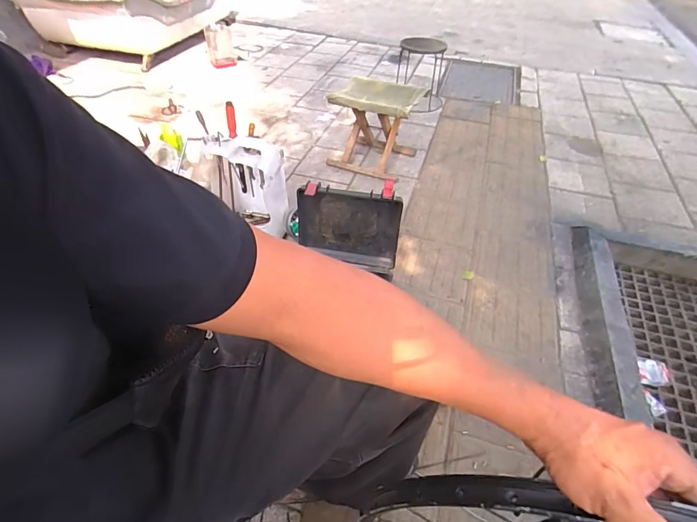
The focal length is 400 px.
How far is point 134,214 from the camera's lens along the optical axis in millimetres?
212

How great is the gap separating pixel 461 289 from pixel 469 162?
0.755 metres

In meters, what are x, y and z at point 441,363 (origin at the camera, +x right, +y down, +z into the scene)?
(0.074, 0.082, 0.315)

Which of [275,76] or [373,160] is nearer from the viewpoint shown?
[373,160]

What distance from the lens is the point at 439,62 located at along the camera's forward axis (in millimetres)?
2392

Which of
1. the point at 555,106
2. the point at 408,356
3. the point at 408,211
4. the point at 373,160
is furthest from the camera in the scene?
the point at 555,106

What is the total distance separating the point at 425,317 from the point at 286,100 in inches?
79.72

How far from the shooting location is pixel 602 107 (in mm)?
2094

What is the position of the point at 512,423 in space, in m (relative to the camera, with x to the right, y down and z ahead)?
(0.133, 0.132, 0.320)

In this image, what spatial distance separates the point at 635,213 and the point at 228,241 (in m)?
1.638

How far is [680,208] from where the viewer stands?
1.467 m

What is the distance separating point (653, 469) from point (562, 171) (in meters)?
1.624

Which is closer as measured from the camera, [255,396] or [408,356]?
[408,356]

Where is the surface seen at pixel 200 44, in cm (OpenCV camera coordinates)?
(-88.2, -128.9, 237.5)

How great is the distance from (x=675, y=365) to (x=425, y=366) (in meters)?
1.112

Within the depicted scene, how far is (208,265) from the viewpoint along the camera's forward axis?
24.4cm

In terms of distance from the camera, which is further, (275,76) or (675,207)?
(275,76)

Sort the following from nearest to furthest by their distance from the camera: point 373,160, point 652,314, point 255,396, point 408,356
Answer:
point 408,356
point 255,396
point 652,314
point 373,160

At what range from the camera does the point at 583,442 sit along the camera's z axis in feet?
0.975

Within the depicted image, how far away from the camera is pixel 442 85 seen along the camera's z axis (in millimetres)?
2318

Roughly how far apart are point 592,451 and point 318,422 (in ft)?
0.827

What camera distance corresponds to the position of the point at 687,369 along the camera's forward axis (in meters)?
1.049

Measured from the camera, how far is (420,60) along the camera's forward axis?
2.445 metres
